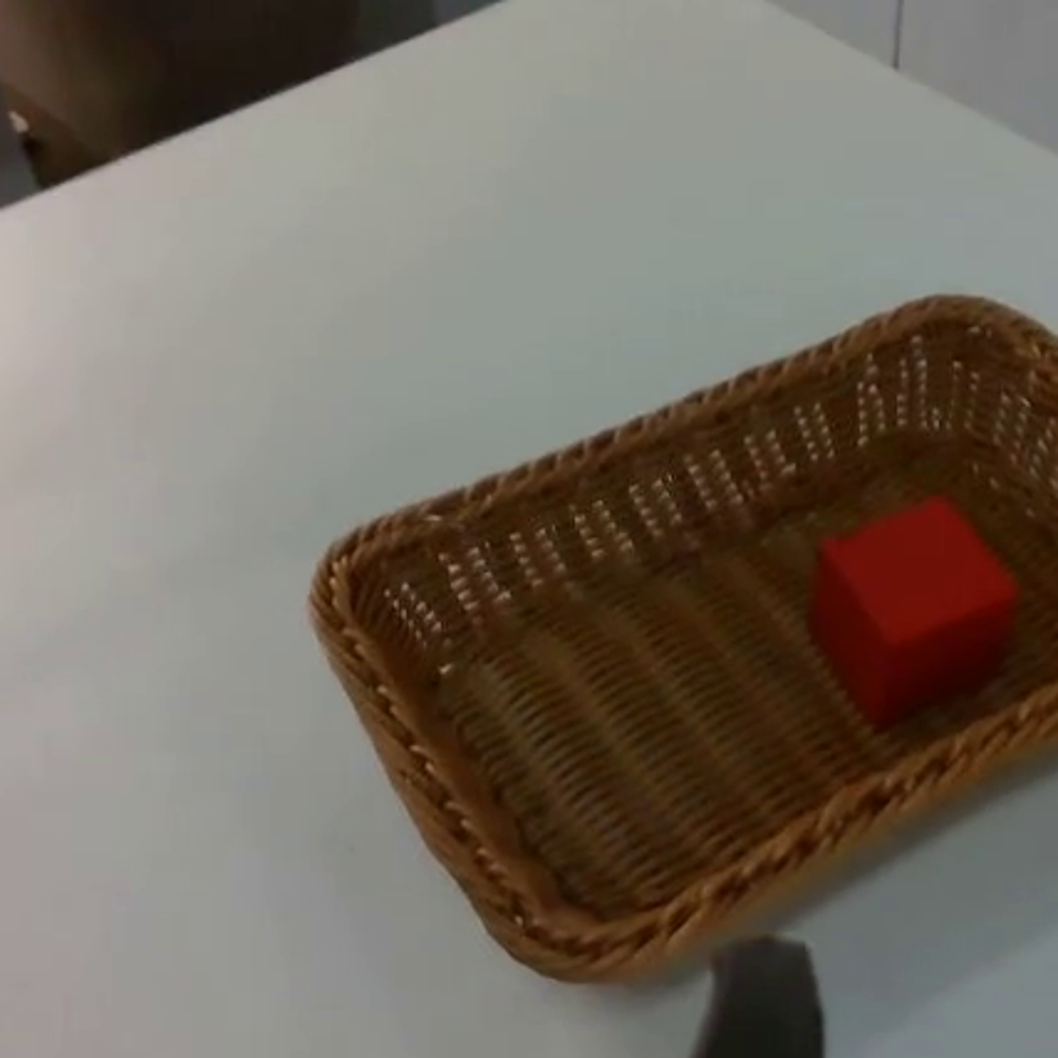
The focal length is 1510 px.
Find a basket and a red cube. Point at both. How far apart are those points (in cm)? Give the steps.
Basket: pixel (620, 742), depth: about 52.5 cm
Red cube: pixel (910, 613), depth: about 49.0 cm
Gap in the image plane: about 10.5 cm
Depth gap = 52.5 - 49.0 = 3.5 cm
Straight-line distance = sqrt(gap in the image plane^2 + depth gap^2) = sqrt(10.5^2 + 3.5^2) = 11.1 cm
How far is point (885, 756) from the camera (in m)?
0.52
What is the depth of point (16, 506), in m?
0.63
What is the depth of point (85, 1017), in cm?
47.6
